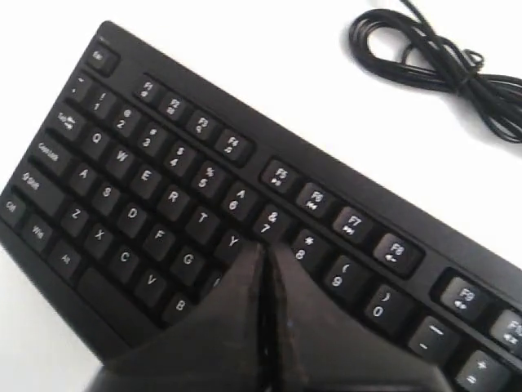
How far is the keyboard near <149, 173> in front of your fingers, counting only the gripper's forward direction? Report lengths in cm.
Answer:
8.9 cm
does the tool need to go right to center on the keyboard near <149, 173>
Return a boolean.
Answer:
false
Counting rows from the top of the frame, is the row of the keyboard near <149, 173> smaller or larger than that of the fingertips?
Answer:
smaller
